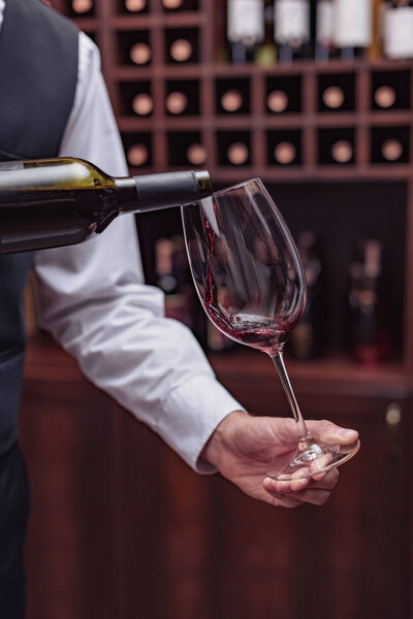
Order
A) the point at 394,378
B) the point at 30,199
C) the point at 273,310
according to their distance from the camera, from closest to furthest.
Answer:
the point at 30,199 < the point at 273,310 < the point at 394,378

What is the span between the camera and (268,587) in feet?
5.86

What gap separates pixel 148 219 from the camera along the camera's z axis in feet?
6.66

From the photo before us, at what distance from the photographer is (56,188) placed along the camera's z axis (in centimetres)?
49

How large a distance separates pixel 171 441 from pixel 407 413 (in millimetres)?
1005

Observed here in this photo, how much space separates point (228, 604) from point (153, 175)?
1.55 metres

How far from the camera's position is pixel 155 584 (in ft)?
6.11

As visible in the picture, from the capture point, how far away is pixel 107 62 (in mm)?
1763

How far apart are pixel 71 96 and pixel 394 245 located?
1.33 meters

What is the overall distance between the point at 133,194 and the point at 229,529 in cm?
143

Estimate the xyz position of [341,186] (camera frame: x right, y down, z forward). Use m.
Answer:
(0.38, -0.35, 2.01)

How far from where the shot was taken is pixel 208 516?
181 centimetres

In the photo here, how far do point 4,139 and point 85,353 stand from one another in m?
0.28

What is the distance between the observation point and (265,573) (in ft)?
5.86

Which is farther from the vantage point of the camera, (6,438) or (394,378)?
(394,378)

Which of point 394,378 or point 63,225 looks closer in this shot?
point 63,225

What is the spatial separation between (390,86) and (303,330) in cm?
65

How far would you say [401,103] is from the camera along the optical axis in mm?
1755

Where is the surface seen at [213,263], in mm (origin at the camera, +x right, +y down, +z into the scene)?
(6, -40, 621)

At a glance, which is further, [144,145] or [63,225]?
[144,145]

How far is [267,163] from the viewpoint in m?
1.88

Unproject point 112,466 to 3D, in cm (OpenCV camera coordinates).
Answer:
(-25, 41, 184)

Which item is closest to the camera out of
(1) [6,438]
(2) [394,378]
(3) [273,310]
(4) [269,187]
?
(3) [273,310]
